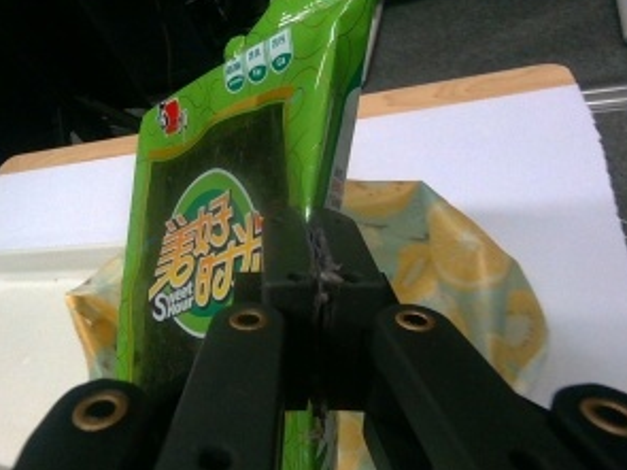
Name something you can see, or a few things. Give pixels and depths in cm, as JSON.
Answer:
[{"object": "packet", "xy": [243, 215], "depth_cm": 13.4}]

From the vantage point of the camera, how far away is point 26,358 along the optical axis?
15.93 inches

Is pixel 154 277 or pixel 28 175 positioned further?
pixel 28 175

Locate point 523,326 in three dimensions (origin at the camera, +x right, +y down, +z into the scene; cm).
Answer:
(11.2, 4.9, 26.3)

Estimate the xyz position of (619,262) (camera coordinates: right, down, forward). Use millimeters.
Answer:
(185, 17, 304)

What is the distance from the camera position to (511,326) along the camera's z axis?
0.830ft

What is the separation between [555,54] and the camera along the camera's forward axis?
1.370m

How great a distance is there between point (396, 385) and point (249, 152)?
0.090 meters

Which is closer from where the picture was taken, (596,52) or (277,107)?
(277,107)

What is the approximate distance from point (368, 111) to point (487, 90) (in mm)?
112

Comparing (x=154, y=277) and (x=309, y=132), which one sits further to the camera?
(x=154, y=277)

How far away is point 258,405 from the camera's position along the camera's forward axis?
55 millimetres

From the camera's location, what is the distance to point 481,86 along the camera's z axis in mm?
465

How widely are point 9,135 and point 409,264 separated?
1.527 m

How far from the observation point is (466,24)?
1.575 m

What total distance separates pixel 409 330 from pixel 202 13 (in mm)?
1964

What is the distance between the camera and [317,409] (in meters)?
0.085

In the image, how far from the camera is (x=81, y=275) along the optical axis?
0.443m
